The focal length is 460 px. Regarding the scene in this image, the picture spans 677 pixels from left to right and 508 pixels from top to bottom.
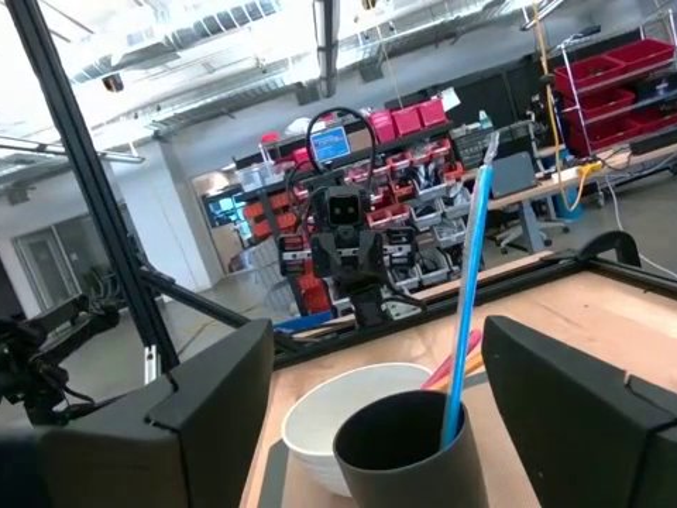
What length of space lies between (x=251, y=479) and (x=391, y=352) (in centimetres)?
29.0

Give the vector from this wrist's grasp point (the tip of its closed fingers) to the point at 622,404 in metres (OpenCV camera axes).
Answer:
(0.031, 0.002, -0.045)

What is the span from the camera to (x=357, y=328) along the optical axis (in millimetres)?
795

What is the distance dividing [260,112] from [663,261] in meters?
4.100

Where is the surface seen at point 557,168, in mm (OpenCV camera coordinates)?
(1179, -459, 2469)

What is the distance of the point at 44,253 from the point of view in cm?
501.0

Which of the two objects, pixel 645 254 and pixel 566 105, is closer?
pixel 645 254

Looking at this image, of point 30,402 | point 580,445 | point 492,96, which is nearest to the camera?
point 580,445

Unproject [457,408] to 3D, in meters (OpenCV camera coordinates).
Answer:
(0.063, 0.081, 0.240)

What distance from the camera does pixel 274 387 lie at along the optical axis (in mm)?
709

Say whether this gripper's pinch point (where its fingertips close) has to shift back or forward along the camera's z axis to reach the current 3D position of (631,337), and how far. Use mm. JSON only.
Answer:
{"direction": "forward", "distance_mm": 404}

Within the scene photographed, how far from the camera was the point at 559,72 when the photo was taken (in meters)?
4.344

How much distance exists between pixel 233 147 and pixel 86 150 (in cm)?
473.2

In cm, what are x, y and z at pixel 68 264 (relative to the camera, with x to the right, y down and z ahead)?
(-303.2, 11.8, 505.8)

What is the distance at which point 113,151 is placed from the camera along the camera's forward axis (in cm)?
527.7

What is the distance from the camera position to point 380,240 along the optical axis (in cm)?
60.2

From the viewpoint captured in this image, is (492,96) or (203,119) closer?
(492,96)

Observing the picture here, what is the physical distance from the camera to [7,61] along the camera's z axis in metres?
3.442

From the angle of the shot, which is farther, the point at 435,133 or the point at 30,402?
the point at 435,133

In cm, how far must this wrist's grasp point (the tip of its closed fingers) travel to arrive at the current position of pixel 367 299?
66.2

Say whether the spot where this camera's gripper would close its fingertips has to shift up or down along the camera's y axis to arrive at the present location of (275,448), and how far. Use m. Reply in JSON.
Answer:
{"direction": "down", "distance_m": 0.207}

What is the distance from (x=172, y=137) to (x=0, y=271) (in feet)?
7.800

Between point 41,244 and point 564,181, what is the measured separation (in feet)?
17.074

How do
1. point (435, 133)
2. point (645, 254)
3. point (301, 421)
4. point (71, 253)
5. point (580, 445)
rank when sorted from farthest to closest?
point (71, 253), point (645, 254), point (435, 133), point (301, 421), point (580, 445)

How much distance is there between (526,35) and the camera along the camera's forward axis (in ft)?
15.513

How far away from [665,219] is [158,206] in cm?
504.3

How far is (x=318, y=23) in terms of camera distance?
370.8 cm
